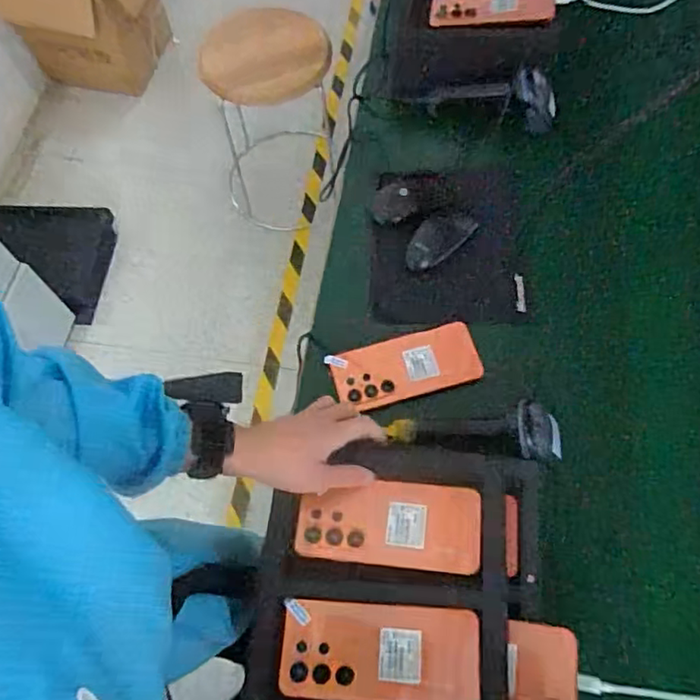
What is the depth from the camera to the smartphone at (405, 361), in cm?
71.9
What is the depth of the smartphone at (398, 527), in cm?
56.5
